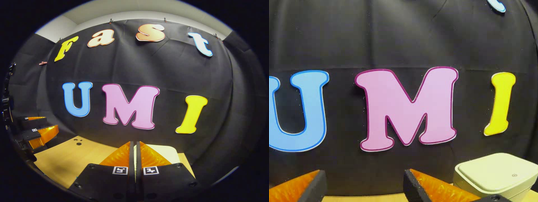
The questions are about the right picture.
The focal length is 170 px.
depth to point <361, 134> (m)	0.532
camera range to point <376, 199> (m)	0.628
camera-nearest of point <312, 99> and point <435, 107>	point <312, 99>
